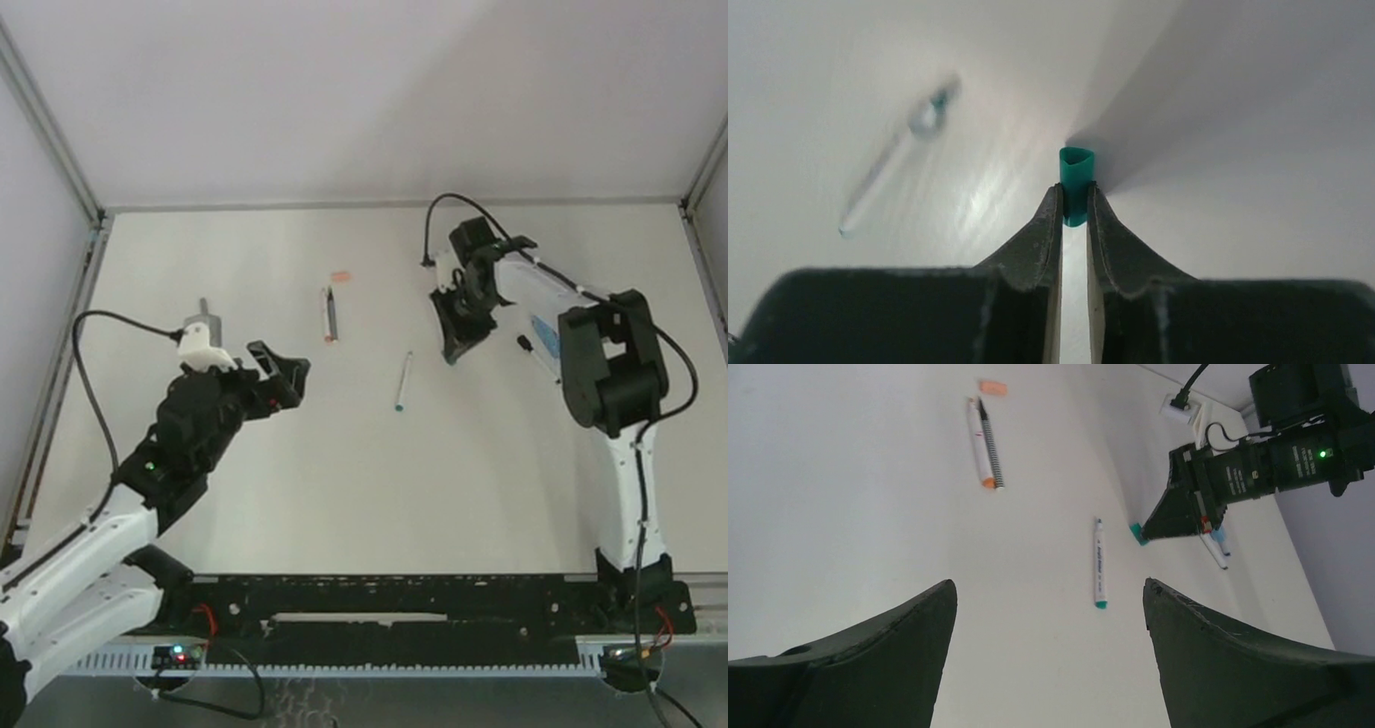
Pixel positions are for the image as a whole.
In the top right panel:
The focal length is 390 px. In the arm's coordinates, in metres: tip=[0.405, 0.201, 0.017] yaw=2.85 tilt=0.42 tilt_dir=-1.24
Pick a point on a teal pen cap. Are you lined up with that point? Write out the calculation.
Teal pen cap: pixel (1076, 171)
Where the gripper would land: (1079, 185)
Error right in the image ~ 0.002 m
Error up in the image ~ 0.013 m
Image right, in the arm's axes = (cos(yaw), sin(yaw)) = (cos(2.85), sin(2.85)) = (-0.958, 0.287)
Image up, in the arm's axes = (-sin(yaw), cos(yaw)) = (-0.287, -0.958)
Move = error right * image right + error up * image up = 0.002 * (-0.958, 0.287) + 0.013 * (-0.287, -0.958) = (-0.006, -0.012) m
Goal = tip + move = (0.405, 0.201) + (-0.006, -0.012) = (0.399, 0.189) m
Distance to move = sqrt((-0.006)**2 + (-0.012)**2) = 0.013 m
Lined up (within 0.02 m)? 0.013 < 0.02, so yes
